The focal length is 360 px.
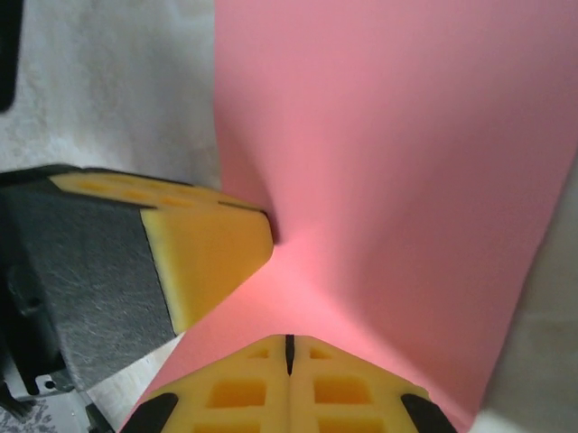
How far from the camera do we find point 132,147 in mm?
177

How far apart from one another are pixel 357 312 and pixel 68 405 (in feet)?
2.554

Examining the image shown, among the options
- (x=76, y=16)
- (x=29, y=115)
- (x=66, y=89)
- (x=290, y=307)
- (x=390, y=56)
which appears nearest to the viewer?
(x=390, y=56)

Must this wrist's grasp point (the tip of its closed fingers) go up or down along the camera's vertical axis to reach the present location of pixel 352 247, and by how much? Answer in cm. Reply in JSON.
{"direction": "up", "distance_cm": 2.8}

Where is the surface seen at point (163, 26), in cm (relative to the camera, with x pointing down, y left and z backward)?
(-7.2, 4.6, -13.1)

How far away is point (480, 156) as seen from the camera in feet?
0.227

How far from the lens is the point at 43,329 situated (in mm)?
103

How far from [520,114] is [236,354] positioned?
0.074 meters

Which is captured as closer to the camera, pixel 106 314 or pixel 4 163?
pixel 106 314

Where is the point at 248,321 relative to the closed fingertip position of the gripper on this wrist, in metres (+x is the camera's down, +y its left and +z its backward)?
(0.006, 0.017, -0.052)

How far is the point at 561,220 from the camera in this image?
0.207 ft

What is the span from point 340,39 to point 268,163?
42mm

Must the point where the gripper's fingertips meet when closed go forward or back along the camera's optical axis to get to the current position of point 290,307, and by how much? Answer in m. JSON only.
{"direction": "forward", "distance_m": 0.030}

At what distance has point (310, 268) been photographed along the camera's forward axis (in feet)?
0.365

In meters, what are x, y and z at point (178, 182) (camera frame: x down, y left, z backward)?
(-0.015, 0.044, -0.141)

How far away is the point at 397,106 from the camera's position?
7.8 centimetres

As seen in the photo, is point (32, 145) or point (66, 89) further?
point (32, 145)

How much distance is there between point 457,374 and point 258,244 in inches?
2.56

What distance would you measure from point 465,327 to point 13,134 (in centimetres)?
45.1

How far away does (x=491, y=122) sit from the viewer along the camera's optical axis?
0.217 ft

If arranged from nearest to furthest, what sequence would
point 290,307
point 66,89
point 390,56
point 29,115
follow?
point 390,56 → point 290,307 → point 66,89 → point 29,115

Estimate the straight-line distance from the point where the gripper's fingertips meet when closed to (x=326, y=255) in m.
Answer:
0.029

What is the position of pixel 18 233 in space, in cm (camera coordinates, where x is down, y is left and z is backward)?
(0.3, 6.8, -8.8)

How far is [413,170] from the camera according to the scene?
3.13 inches

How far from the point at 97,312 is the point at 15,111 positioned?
13.64 inches

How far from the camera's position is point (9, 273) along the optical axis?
0.094 metres

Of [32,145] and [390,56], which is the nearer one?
[390,56]
